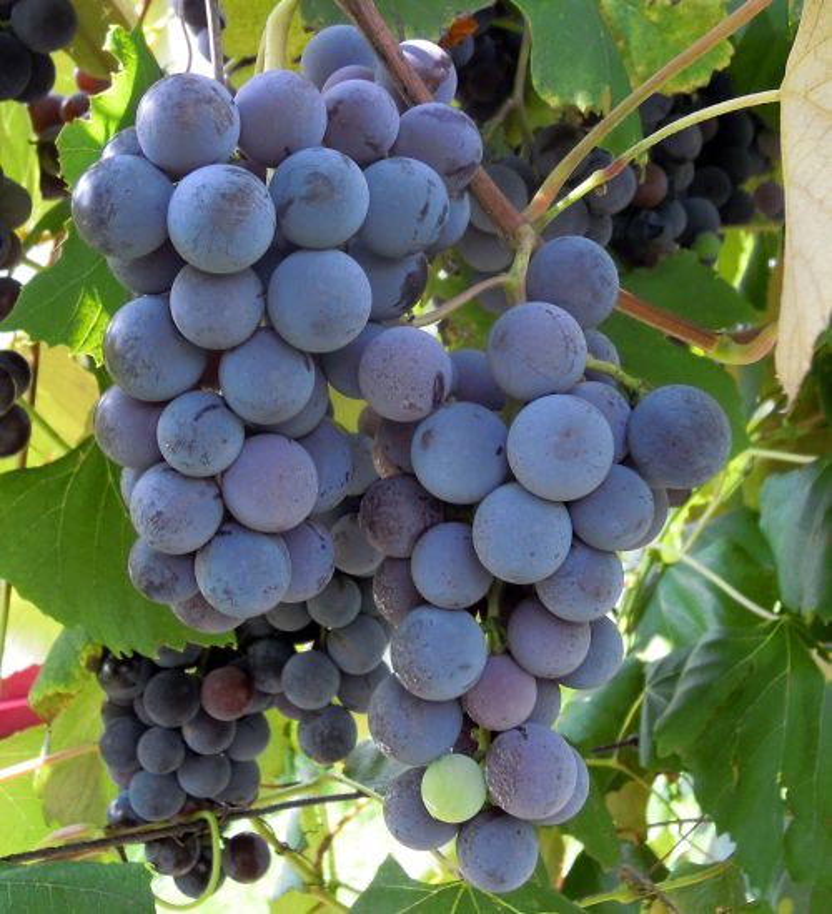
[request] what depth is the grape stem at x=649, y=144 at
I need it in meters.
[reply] 0.344m
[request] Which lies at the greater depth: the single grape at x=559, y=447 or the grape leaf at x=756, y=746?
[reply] the grape leaf
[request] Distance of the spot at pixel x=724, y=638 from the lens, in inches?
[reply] 19.8in
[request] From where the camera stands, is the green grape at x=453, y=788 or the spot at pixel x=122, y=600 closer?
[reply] the green grape at x=453, y=788
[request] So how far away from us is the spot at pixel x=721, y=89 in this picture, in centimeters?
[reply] 50.8cm
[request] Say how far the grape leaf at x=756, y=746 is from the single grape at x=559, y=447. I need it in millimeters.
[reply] 216mm
